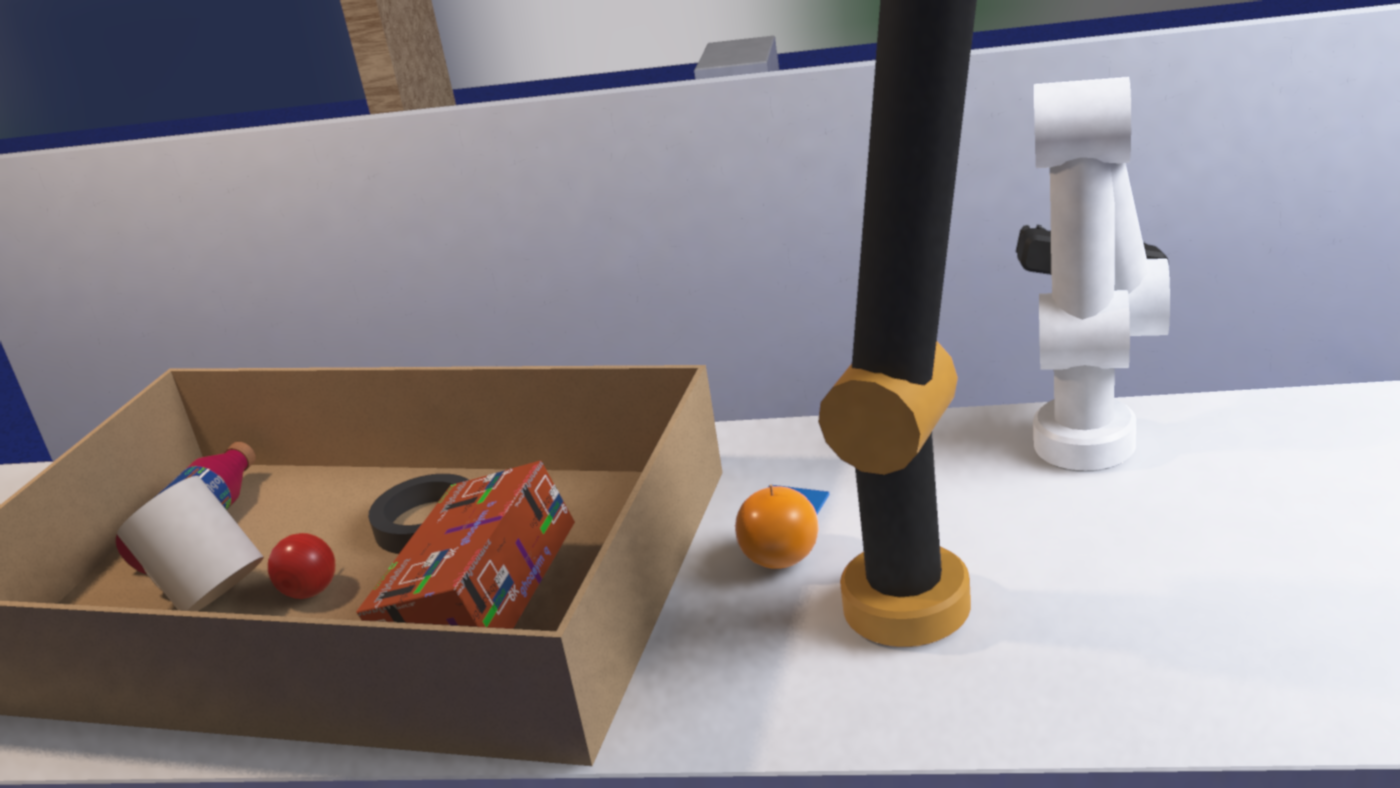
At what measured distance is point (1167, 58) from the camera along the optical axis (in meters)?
1.466

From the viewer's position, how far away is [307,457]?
4.680 ft

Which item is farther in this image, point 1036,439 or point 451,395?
point 451,395

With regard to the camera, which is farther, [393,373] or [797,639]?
[393,373]

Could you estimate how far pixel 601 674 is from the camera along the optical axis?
98.7 cm

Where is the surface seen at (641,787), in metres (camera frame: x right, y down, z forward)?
(-0.042, 0.285, 0.961)

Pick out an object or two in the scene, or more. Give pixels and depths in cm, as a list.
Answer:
- box (476, 554): 106.2 cm

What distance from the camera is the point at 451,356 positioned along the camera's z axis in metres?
1.770

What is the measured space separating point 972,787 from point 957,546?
10.47 inches

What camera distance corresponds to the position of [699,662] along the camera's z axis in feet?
3.464

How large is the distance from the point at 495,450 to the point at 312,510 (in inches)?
7.66

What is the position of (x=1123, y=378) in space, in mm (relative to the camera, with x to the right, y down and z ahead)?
(530, -19, 1660)

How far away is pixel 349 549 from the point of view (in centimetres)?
127.2

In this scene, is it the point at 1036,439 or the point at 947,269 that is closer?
the point at 1036,439

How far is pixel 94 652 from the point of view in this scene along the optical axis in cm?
105.2

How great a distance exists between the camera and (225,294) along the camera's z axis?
5.801 ft

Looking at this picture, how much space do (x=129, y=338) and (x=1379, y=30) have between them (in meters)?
1.596

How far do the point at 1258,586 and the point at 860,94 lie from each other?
2.432 feet
